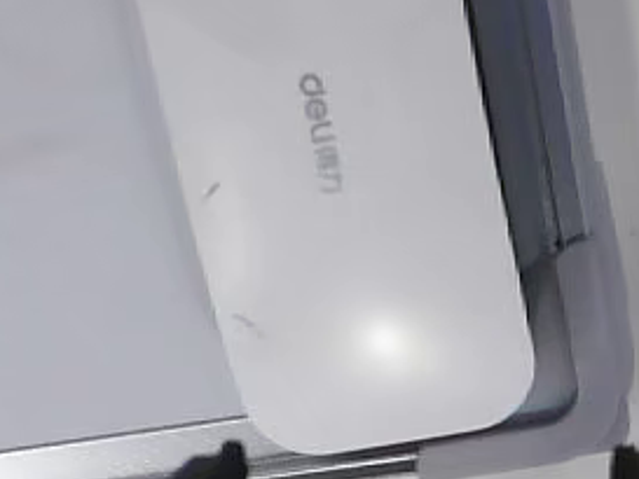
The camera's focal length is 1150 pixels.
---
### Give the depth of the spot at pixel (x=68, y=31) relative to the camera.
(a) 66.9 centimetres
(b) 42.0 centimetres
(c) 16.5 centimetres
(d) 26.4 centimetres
d

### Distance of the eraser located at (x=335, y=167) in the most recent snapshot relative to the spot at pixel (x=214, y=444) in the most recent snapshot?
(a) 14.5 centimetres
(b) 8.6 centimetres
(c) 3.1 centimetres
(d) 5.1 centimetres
b

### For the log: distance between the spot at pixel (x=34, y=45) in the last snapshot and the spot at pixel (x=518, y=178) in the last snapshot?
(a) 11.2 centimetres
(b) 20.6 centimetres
a

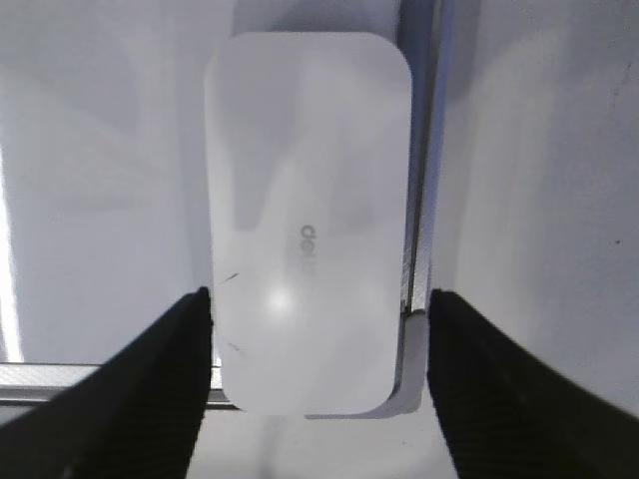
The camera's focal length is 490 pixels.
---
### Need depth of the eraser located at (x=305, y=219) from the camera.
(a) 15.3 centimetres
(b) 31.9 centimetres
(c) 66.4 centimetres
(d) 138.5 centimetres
a

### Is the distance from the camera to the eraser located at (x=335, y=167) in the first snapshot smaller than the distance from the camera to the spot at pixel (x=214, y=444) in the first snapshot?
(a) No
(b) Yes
b

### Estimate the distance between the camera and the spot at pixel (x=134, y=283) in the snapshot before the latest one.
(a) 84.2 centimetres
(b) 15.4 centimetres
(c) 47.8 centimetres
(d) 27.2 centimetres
d

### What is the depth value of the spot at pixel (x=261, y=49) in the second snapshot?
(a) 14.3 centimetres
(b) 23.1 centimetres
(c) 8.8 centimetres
a

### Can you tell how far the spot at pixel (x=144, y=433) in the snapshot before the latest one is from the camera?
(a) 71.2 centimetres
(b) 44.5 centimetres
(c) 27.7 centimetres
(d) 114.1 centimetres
c

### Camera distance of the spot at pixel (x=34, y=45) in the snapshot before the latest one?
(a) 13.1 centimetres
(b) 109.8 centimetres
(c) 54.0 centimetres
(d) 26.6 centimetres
d

